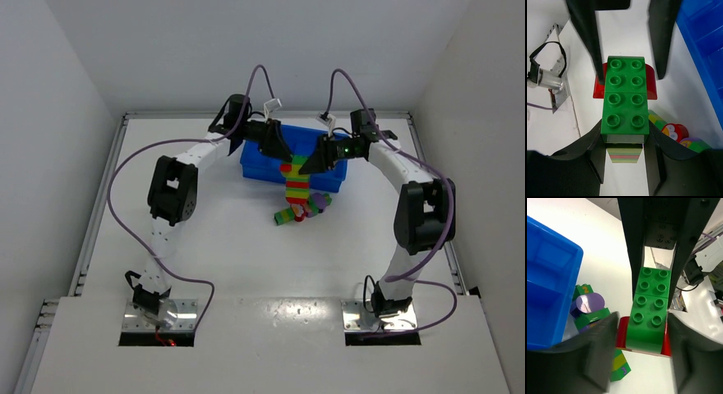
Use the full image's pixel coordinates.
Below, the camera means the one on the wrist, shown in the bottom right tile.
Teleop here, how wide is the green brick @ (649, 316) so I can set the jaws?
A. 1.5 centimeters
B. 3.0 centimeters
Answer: B
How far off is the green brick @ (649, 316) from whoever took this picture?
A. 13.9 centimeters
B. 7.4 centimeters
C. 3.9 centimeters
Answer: A
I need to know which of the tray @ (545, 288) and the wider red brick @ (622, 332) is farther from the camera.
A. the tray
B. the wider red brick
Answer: A
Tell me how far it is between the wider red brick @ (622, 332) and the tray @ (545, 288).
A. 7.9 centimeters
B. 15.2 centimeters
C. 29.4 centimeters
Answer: B
